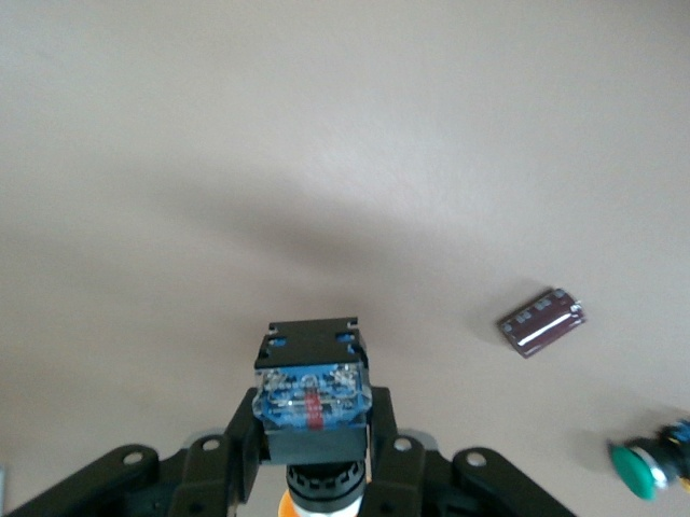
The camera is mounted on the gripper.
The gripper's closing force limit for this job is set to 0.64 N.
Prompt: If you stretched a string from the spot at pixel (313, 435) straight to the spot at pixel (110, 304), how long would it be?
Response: 10 in.

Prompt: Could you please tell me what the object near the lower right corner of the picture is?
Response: A green push button

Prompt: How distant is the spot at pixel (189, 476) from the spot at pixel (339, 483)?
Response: 2 in.

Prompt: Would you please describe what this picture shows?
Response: A black gripper holds a part with a clear blue body and a black top over a plain pale surface, with a dark purple cylindrical component and a green button lying to the right.

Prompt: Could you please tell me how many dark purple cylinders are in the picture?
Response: One

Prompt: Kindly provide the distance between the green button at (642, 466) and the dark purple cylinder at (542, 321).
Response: 5 in.

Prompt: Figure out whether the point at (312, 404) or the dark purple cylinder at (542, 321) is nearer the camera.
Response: The point at (312, 404).

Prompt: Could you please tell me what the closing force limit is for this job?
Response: The closing force limit is 0.64 N.

